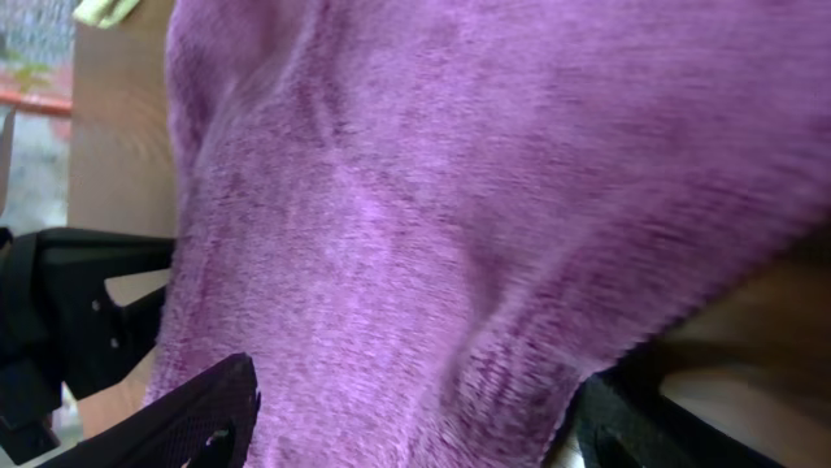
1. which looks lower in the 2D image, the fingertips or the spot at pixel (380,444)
the spot at pixel (380,444)
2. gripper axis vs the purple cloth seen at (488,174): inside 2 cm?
no
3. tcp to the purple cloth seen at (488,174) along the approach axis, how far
about 34 mm
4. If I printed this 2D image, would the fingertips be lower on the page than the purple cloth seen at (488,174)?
yes
